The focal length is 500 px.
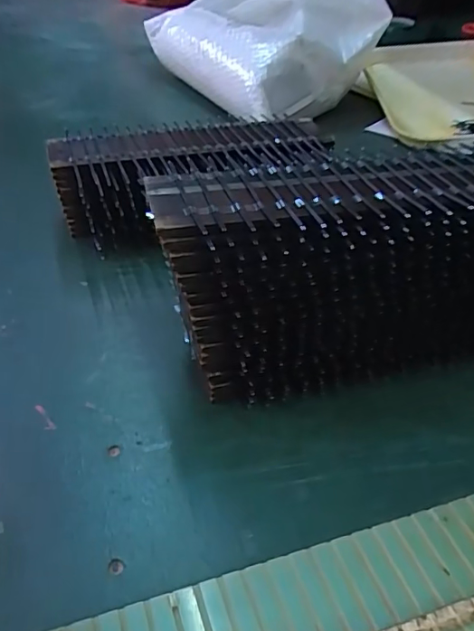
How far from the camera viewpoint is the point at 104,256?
454 mm

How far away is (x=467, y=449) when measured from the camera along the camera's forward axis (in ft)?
1.037

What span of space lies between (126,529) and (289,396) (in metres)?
0.130

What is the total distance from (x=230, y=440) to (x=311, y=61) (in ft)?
1.777

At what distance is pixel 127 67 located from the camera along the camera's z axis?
927 millimetres

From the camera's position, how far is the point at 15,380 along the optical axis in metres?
0.336

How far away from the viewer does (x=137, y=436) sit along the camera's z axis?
1.013ft

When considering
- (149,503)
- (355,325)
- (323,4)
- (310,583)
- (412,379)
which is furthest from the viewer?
(323,4)

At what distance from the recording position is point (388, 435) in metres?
0.321

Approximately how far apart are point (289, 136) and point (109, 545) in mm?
393

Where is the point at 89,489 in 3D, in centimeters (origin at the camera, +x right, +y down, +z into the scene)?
(-8.4, 9.9, 28.0)

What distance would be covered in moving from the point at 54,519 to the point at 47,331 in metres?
0.155

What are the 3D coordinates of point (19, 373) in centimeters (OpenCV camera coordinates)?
(-15.1, 4.1, 34.0)

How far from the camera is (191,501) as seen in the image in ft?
0.919

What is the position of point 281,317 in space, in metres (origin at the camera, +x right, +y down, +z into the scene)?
(0.026, 0.002, 0.295)

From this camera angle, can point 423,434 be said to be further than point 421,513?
Yes

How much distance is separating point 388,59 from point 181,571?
0.871 m

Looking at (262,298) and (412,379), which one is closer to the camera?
(262,298)

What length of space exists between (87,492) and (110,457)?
0.026 metres

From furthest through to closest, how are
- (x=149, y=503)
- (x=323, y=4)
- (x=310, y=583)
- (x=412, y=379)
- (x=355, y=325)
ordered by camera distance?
(x=323, y=4) > (x=412, y=379) > (x=355, y=325) > (x=149, y=503) > (x=310, y=583)

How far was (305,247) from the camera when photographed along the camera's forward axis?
27.3 centimetres

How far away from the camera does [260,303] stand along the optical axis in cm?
28.7

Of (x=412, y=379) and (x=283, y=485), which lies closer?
(x=283, y=485)
